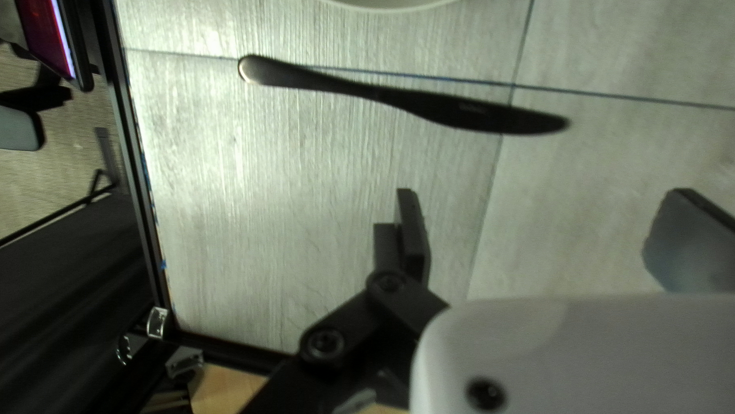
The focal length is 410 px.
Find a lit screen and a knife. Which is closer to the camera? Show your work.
Lit screen: pixel (49, 34), depth ≈ 34.5 cm
Knife: pixel (414, 103), depth ≈ 29.8 cm
Compare the depths: 29.8 < 34.5
Closer to the camera: knife
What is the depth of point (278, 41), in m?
0.303
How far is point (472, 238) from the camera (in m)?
0.339
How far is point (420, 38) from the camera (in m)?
0.279
